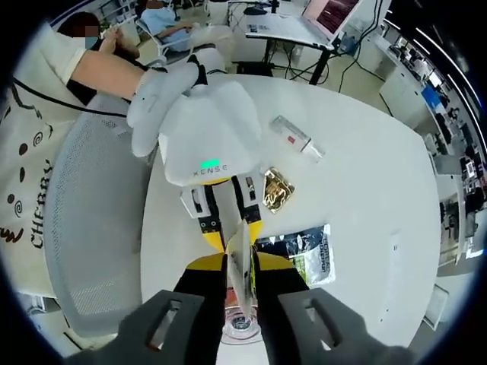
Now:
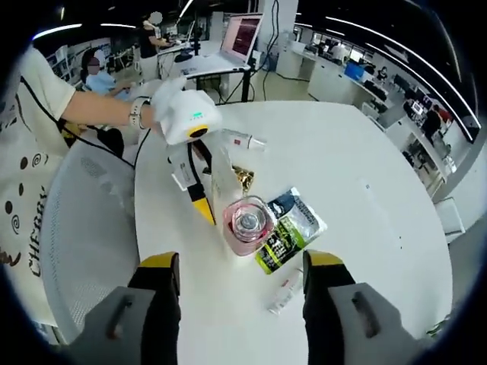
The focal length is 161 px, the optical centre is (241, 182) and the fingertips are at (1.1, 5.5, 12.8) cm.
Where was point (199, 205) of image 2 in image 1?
[210, 238]
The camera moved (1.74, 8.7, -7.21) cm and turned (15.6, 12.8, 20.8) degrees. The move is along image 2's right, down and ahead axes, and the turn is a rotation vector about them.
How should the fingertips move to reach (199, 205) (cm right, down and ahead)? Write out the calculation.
Same point in image 1: (210, 238)
Lens distortion: small
Corrected for the turn = (210, 238) rotated by (-15.6, -12.8, -20.8) degrees = (199, 316)
Parallax in y = 316 - 205 = 111 px
Pixels from centre = 316 - 182 = 134 px
Depth = (focal length * move down - pixels from centre * move ahead) / parallax = (161 * 8.7 - 134 * (-7.21)) / 111 = (1400.7 - (-966.14)) / 111 = 2366.84 / 111 = 21.3 cm
Right of the camera = (x - centre x) * depth / focal length = (199 - 241) * 21.3 / 161 = -5.6 cm
Down from the camera = (y - centre y) * depth / focal length = (205 - 182) * 21.3 / 161 = 3.0 cm
From the fingertips = (right, down, depth) - fingertips = (-5.6, 3.0, 21.3) - (1.1, 5.5, 12.8) = (-6.7, -2.5, 8.5) cm
Between the fingers? no
